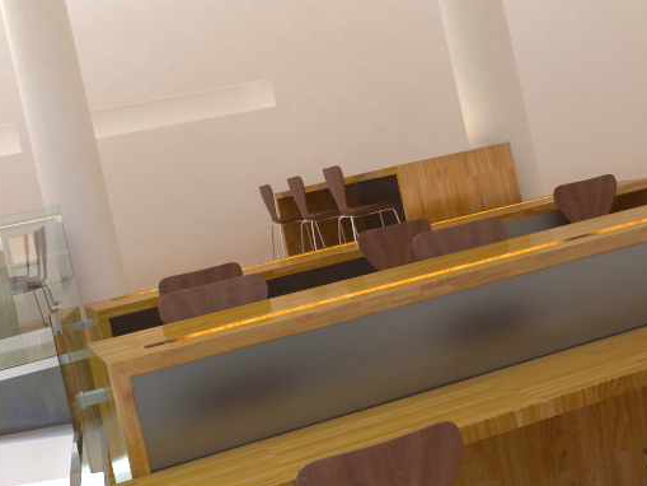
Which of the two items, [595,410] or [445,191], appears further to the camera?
[445,191]

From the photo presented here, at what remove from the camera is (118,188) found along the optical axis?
9885mm

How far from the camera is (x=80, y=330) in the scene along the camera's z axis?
498cm

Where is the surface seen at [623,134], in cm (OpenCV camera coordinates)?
(242, -87, 889)

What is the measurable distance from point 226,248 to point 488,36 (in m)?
3.68

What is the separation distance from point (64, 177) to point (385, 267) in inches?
125

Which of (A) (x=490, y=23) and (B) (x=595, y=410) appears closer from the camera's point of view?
(B) (x=595, y=410)

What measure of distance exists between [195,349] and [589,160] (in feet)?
22.7

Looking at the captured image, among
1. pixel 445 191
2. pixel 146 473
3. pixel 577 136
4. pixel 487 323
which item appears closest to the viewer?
pixel 146 473

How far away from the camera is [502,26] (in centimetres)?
739

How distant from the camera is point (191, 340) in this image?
3247mm

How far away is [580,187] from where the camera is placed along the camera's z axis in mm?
5873

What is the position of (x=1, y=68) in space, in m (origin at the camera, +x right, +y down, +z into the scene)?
(-2.65, -1.46, 9.64)

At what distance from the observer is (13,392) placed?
6304 millimetres

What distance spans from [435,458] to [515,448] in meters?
0.94

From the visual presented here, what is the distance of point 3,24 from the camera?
380 inches

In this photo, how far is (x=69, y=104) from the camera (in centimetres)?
793

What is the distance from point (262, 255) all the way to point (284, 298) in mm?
6321

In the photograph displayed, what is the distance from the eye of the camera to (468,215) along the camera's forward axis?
21.8ft

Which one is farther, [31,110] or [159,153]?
[159,153]

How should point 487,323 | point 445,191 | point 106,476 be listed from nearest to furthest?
1. point 487,323
2. point 106,476
3. point 445,191

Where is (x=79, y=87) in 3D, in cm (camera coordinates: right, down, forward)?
(-169, -109, 802)

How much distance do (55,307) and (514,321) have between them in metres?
1.36
